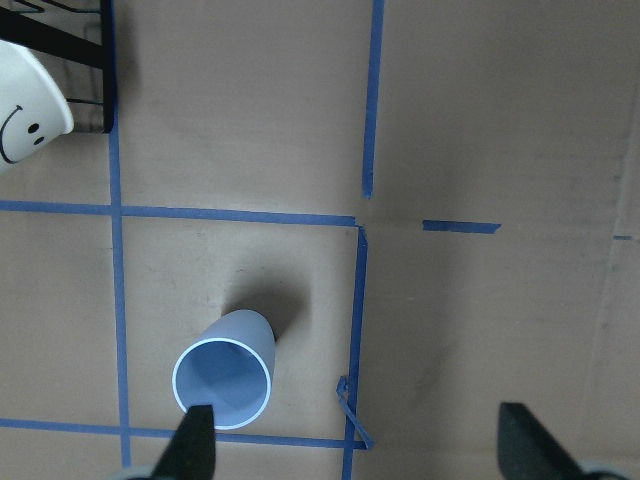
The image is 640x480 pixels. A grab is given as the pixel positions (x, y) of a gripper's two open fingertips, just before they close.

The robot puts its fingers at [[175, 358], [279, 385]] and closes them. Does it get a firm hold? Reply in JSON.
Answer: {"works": true}

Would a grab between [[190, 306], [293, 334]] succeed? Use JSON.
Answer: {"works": false, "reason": "slips"}

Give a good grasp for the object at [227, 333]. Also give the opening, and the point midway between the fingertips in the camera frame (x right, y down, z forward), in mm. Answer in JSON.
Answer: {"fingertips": [[178, 347], [277, 391]], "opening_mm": 90, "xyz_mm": [-80, 108, 384]}

